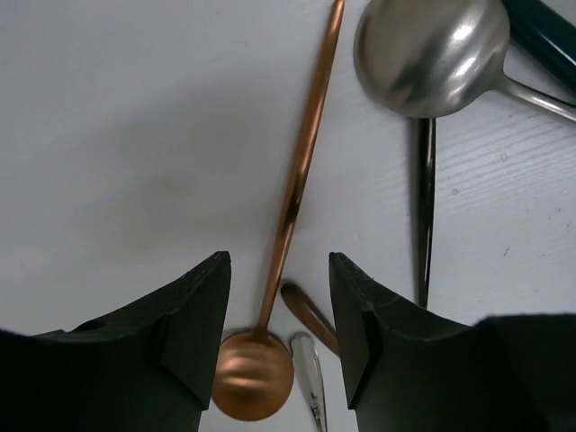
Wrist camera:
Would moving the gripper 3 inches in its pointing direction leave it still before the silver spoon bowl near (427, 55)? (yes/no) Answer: no
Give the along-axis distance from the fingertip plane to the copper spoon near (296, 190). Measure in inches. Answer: roughly 1.2 inches
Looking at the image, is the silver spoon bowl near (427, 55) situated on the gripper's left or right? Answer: right
